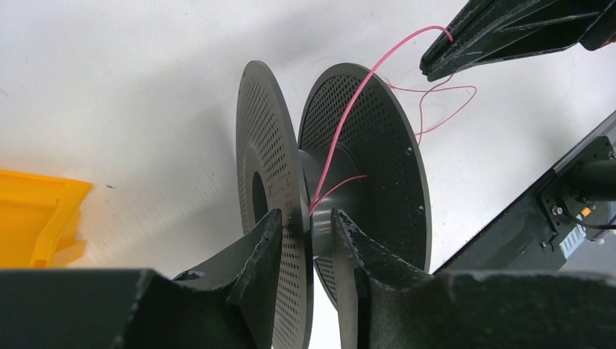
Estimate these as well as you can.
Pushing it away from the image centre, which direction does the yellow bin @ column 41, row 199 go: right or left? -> left
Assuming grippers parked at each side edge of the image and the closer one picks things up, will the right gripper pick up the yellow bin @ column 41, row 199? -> no
